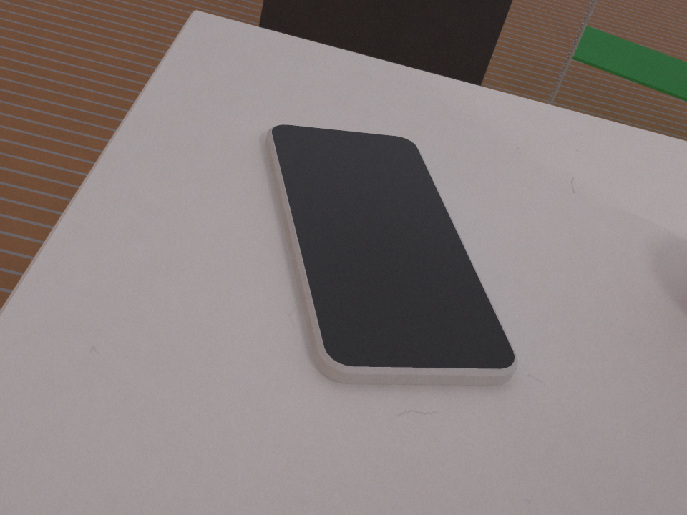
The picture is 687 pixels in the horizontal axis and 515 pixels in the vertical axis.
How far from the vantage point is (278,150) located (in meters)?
0.39

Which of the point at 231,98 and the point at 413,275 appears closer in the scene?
the point at 413,275

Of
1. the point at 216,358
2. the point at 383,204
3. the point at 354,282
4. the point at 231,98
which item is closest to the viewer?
the point at 216,358

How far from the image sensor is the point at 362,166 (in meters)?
0.39

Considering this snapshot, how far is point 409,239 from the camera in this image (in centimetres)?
35.5

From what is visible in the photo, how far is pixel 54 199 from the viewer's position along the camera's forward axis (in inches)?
64.26

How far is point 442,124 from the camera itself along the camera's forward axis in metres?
0.46

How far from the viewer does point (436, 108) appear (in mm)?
475

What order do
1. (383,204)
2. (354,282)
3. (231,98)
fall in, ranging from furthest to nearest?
(231,98), (383,204), (354,282)

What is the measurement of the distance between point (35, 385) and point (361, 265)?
0.431 ft

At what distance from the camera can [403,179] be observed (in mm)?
391

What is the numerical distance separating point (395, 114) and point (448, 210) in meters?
0.09

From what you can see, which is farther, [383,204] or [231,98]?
[231,98]

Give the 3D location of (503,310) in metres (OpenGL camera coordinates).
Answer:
(0.066, -0.022, -0.347)

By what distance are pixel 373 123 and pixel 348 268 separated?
0.14 meters

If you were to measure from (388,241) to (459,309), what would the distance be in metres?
0.04

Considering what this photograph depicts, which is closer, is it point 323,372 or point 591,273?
point 323,372

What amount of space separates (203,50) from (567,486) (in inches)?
11.97

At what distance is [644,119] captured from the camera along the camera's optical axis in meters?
2.61

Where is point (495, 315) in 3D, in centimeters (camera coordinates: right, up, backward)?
(6.0, -2.3, -32.9)

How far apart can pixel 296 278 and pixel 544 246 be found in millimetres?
129

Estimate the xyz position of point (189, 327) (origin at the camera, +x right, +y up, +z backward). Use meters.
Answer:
(-0.054, -0.025, -0.297)

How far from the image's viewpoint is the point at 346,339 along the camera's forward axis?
0.30 meters
